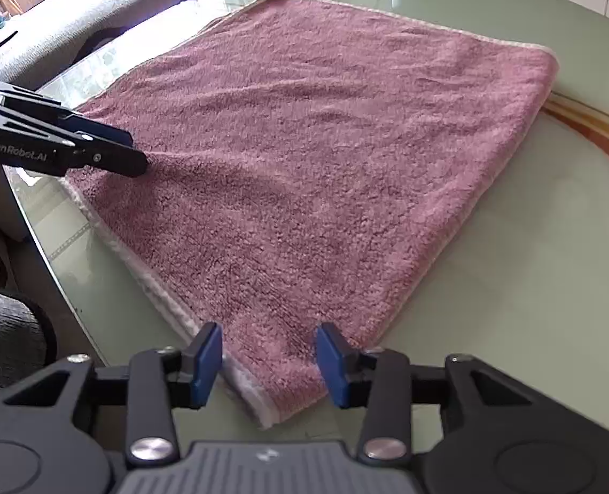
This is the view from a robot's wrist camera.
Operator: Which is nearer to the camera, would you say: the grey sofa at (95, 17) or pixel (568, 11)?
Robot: pixel (568, 11)
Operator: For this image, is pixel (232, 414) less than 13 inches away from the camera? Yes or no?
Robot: yes
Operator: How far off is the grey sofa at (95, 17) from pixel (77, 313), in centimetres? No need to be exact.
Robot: 90 centimetres
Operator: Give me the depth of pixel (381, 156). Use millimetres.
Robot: 231 millimetres
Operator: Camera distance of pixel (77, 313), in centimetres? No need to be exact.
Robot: 20 centimetres
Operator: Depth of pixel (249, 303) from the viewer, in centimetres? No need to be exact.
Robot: 18 centimetres
